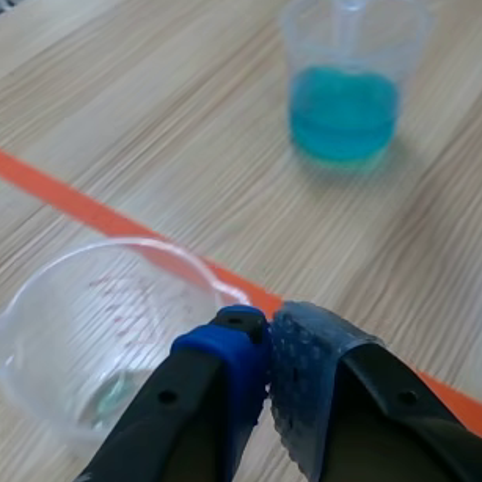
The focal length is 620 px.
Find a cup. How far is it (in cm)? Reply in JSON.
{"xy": [357, 43], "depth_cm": 43.8}
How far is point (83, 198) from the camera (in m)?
0.41
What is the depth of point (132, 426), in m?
0.07
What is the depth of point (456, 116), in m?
0.47
